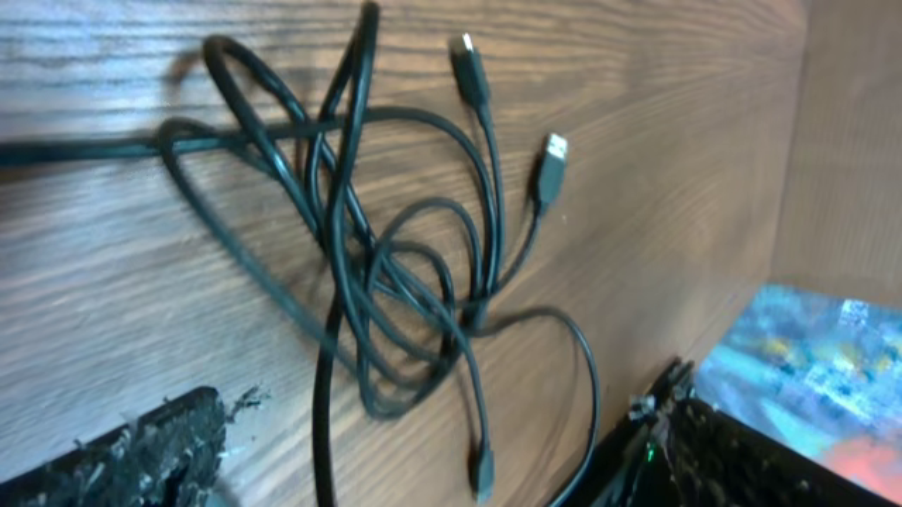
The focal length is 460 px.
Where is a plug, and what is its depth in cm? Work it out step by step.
Position in the image: (471, 78)
Edges: (458, 39), (480, 107)
Apparent size = √((480 - 458)² + (107 - 39)²) = 71 px
Actual size ≈ 3.2 cm
Distance from the camera = focal length × actual size / apparent size = 460 × 3.2 / 71 = 20.7 cm
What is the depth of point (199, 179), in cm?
14.5
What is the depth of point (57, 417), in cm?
13.1
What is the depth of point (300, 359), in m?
0.18
